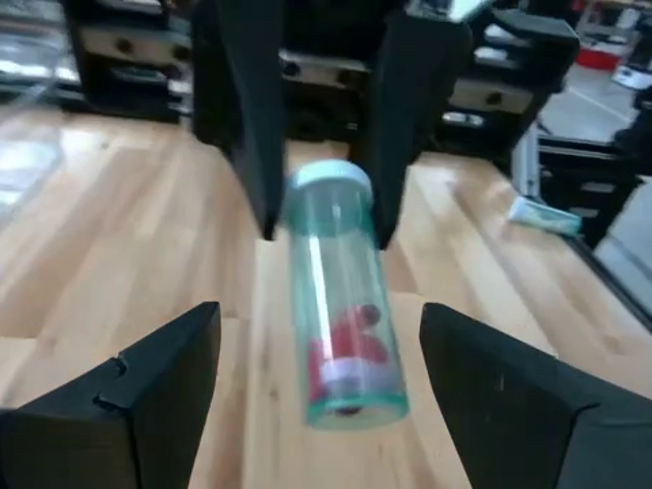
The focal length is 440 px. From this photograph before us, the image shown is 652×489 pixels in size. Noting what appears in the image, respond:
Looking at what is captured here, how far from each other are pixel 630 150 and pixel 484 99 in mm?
646

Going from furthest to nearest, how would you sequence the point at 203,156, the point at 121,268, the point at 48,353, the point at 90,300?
the point at 203,156, the point at 121,268, the point at 90,300, the point at 48,353

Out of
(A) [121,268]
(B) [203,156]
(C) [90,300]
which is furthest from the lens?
(B) [203,156]

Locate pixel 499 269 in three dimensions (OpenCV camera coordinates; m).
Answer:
(0.159, 0.023, 0.420)

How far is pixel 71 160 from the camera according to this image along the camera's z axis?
0.450 metres

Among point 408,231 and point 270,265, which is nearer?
point 270,265

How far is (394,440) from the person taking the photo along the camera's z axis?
9.98 inches

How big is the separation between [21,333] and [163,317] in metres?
0.088

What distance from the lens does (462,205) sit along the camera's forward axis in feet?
1.689

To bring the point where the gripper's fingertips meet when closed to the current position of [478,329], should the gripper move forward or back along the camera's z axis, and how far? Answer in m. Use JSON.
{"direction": "back", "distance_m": 0.019}

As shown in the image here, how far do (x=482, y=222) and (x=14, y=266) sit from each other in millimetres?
443

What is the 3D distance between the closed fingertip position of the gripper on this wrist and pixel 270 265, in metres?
0.260

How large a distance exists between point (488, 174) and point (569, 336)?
0.298 meters

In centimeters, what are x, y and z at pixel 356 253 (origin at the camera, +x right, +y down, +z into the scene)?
(0.8, 0.2, 11.5)

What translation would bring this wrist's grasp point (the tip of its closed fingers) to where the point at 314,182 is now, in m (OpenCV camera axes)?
(-0.004, -0.037, 0.015)

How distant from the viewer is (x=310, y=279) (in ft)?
0.368

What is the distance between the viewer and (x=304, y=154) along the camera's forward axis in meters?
0.554

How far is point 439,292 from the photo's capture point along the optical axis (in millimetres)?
374

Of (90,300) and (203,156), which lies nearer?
(90,300)

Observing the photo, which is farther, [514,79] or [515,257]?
[515,257]

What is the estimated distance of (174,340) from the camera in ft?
0.262

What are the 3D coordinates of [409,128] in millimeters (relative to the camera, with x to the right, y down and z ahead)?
(26, -37, 142)

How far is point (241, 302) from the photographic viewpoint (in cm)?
32.2

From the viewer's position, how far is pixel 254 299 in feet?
1.073

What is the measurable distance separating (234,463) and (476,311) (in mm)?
226

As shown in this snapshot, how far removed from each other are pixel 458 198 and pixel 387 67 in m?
0.407

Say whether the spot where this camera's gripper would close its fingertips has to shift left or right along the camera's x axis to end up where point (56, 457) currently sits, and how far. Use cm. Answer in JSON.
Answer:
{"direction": "left", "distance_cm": 2.7}
